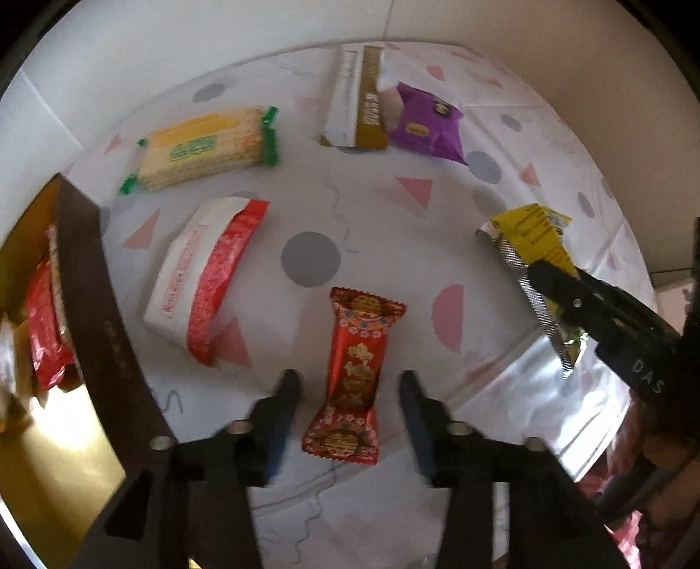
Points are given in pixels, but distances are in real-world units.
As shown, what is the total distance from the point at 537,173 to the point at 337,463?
25.8 centimetres

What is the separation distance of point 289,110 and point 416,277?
14.9 centimetres

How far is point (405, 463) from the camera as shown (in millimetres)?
121

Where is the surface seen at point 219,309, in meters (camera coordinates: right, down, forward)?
(-0.065, 0.002, 0.125)

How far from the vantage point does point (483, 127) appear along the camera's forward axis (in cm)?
16.9

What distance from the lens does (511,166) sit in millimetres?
163

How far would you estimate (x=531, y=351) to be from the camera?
0.139 metres

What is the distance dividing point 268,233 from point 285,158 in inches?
2.11

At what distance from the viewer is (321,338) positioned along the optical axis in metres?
0.129

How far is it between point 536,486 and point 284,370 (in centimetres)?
11.4

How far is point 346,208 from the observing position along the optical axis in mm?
143

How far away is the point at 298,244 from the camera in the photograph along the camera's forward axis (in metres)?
0.136

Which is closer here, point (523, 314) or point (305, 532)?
point (305, 532)

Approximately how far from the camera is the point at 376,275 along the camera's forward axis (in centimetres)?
13.7

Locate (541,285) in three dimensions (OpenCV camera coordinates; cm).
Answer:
(10.7, -1.1, 12.1)

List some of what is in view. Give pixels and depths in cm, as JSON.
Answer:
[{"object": "bag", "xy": [532, 234], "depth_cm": 12.4}, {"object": "purple packet", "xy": [427, 123], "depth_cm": 13.6}, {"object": "red candy packet", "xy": [357, 372], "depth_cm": 11.0}]

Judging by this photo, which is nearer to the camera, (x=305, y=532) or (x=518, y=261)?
(x=305, y=532)
